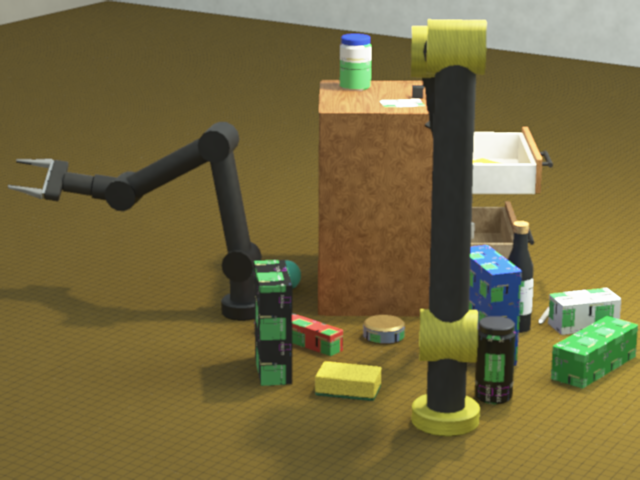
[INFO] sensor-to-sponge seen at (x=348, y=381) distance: 2.9 meters.
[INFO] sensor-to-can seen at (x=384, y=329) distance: 3.2 meters.
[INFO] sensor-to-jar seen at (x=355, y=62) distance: 3.4 meters.
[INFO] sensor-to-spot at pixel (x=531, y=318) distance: 3.4 meters.
